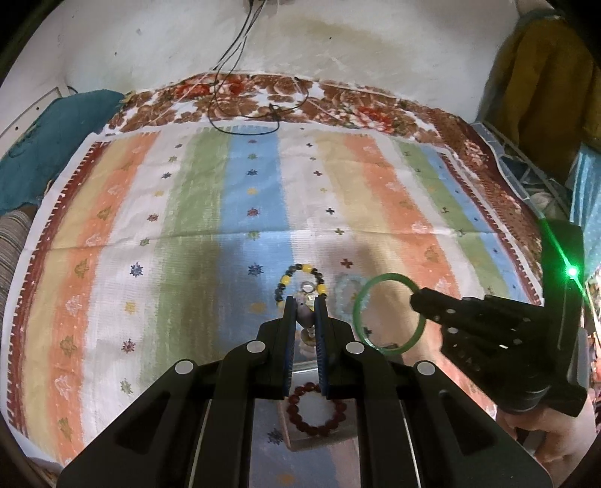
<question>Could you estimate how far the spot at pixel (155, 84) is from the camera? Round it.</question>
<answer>About 0.60 meters from the camera.</answer>
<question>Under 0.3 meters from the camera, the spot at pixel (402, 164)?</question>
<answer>No.</answer>
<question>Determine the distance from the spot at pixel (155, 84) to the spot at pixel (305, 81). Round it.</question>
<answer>approx 0.60 meters</answer>
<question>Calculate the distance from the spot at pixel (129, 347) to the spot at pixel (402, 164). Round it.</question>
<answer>That's roughly 0.73 meters.</answer>
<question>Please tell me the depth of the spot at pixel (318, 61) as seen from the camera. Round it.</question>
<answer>Somewhere near 0.68 meters.</answer>
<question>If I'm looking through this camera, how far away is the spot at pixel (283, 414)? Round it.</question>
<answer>0.21 meters or so.</answer>
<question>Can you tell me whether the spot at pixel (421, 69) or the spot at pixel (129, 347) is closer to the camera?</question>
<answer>That would be the spot at pixel (129, 347).</answer>
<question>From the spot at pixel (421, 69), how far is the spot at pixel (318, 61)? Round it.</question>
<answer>Close to 0.47 meters.</answer>
